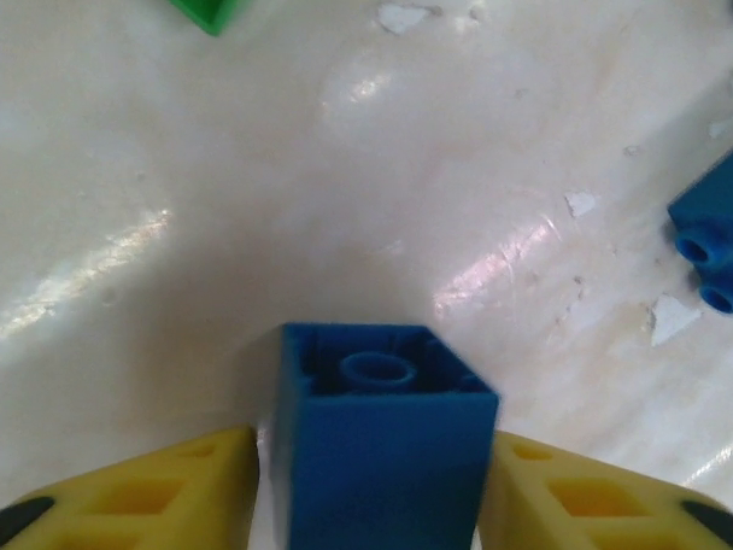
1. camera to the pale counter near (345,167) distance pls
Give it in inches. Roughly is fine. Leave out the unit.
4
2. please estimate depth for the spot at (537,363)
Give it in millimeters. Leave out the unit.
112
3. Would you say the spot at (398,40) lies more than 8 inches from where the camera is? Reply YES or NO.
NO
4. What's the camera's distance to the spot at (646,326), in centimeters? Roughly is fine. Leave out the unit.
12
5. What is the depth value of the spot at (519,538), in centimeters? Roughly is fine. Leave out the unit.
7
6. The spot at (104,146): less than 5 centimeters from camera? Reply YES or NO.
NO
